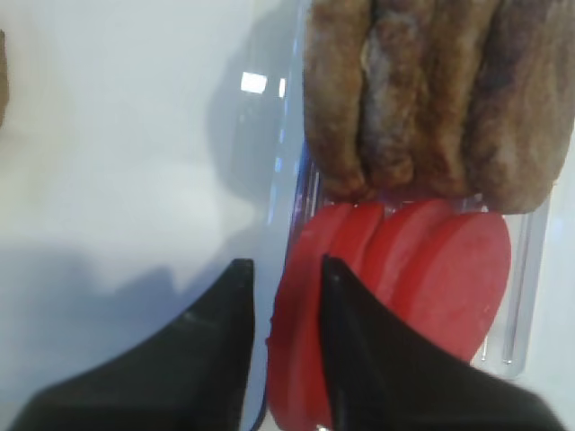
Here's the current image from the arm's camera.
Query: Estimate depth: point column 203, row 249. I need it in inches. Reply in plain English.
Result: The depth is 7.4 in.
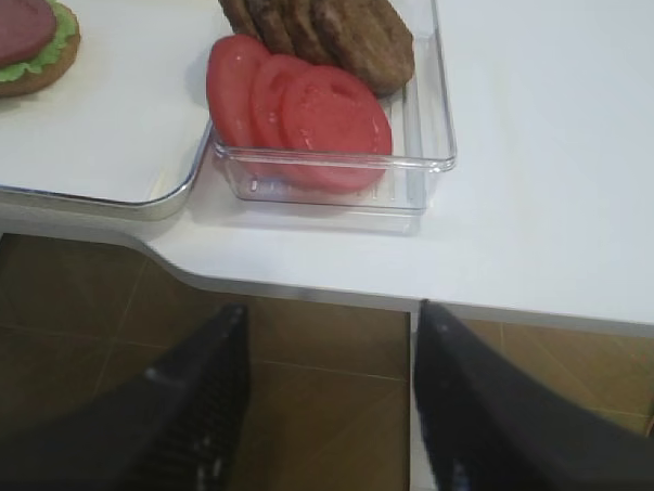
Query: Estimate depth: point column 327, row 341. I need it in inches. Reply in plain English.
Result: The depth is 47.0 in.
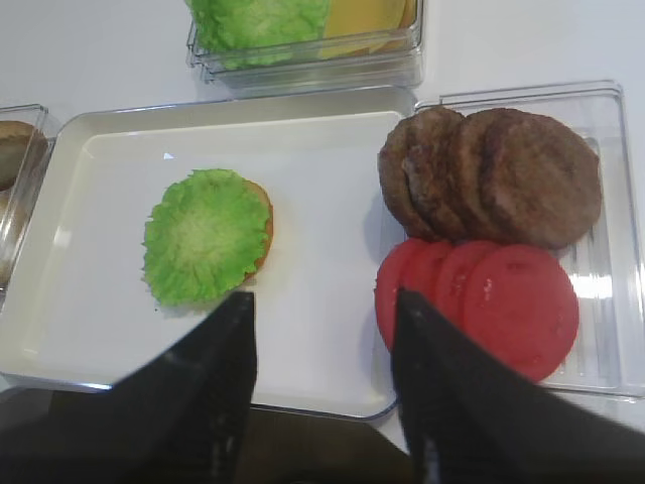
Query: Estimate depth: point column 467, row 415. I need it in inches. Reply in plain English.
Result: The depth is 2.6 in.
